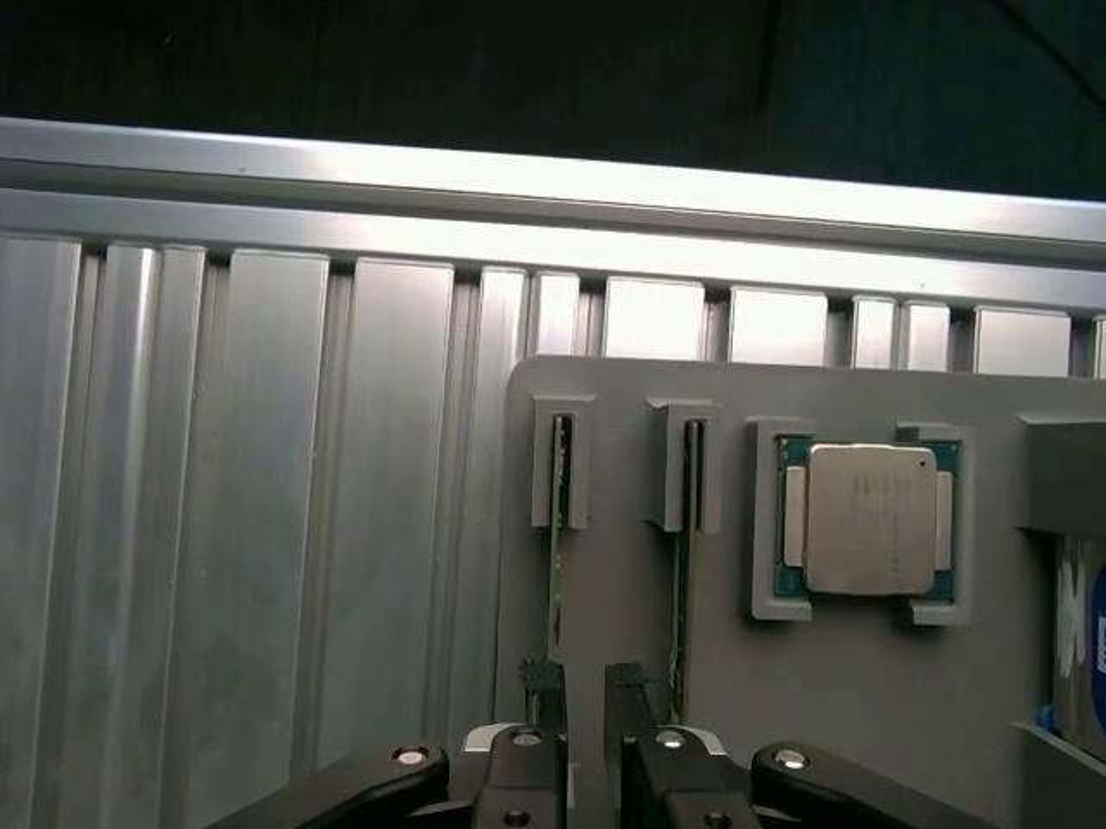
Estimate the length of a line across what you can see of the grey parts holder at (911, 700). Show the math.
Actual size ≈ 17.0 cm
Opposite edges: (501, 588), (1051, 610)
Size in pixels = sqrt((1051 - 501)^2 + (610 - 588)^2) = 550 px
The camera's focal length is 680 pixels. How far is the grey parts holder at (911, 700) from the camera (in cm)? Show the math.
Distance from the camera = focal length * actual size / size in pixels = 680 * 17.0 / 550 = 21.0 cm
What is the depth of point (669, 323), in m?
0.217
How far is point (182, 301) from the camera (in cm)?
21.6
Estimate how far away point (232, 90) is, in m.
1.061
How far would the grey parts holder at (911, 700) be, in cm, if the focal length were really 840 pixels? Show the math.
Distance from the camera = focal length * actual size / size in pixels = 840 * 17.0 / 550 = 26.0 cm
